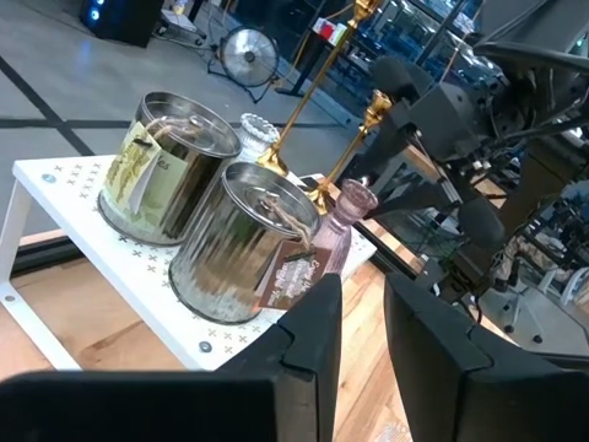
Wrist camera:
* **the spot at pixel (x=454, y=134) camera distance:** 293 mm.
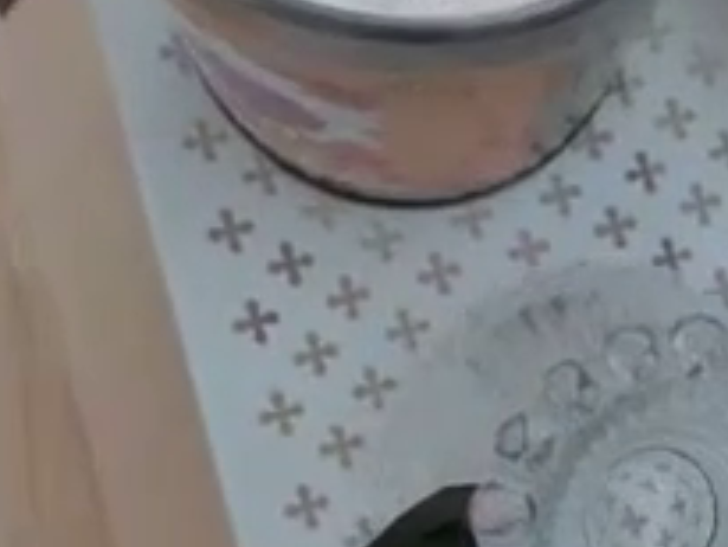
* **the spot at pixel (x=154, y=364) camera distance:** 344 mm.
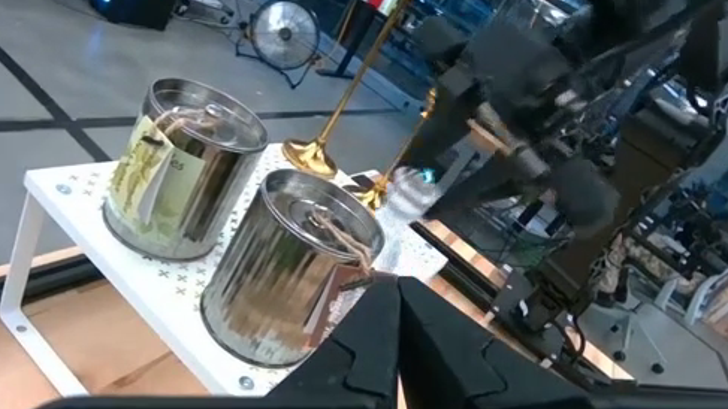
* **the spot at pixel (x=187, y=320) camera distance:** 277 mm.
